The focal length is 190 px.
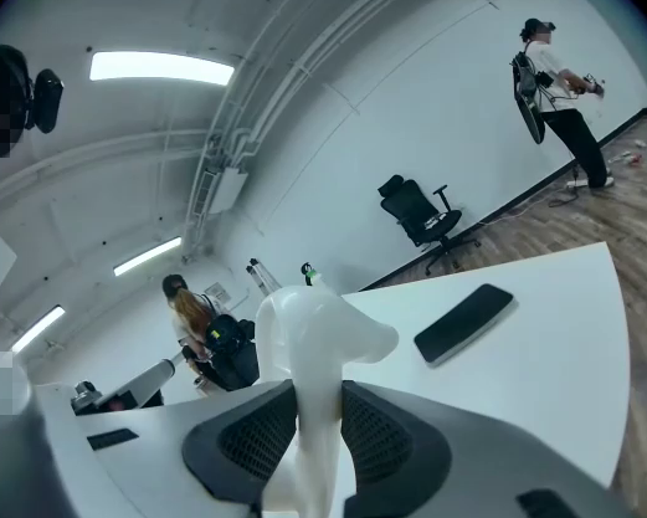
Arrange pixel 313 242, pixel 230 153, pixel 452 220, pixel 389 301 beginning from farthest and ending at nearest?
pixel 313 242
pixel 230 153
pixel 452 220
pixel 389 301

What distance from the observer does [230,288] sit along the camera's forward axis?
4070 mm

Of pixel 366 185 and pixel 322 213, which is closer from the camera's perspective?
pixel 366 185

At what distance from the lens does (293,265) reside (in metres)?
3.535

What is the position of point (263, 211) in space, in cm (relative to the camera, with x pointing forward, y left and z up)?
(334.1, 108.1, 87.7)

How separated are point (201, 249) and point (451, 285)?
4.840 m

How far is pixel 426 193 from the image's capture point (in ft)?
7.074

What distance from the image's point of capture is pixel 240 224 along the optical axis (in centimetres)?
371.6

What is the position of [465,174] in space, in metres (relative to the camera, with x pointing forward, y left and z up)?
(1.865, -1.659, 1.049)

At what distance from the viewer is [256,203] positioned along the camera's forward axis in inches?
131.70

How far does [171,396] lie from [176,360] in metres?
0.658

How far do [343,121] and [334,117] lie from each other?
13.5cm

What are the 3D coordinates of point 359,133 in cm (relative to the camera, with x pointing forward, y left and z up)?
(221.0, -45.5, 162.0)

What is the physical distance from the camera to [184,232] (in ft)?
9.531

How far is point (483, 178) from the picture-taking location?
1773mm

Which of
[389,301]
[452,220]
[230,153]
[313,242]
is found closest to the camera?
[389,301]

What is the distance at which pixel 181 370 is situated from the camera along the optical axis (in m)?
2.517

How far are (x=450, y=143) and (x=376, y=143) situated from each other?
0.873m

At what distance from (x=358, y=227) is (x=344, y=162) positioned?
935 mm

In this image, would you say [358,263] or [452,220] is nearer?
[452,220]

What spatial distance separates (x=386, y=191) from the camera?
7.255 ft

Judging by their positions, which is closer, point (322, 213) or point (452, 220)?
point (452, 220)

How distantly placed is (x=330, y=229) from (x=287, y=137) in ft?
5.118
